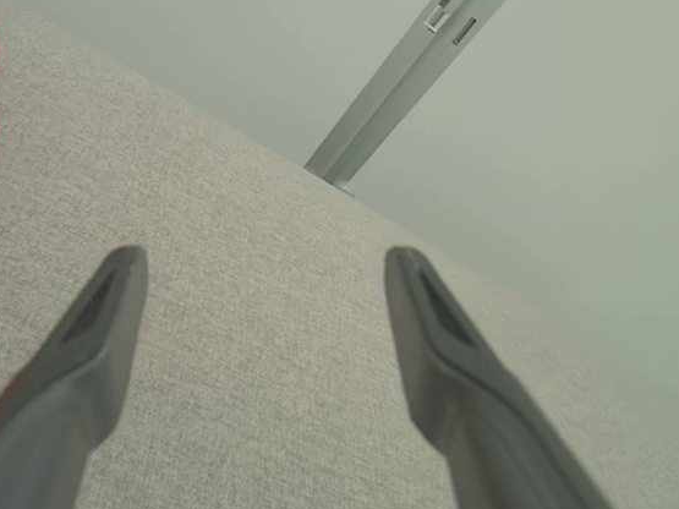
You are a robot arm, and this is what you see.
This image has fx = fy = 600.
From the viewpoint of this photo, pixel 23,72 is 31 centimeters away.
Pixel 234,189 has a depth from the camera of 36 centimeters.
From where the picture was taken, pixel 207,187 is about 34 centimeters away.
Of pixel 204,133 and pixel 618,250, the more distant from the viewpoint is pixel 618,250.
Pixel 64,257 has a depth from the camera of 24 centimeters.
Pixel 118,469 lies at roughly 19 centimeters from the camera.
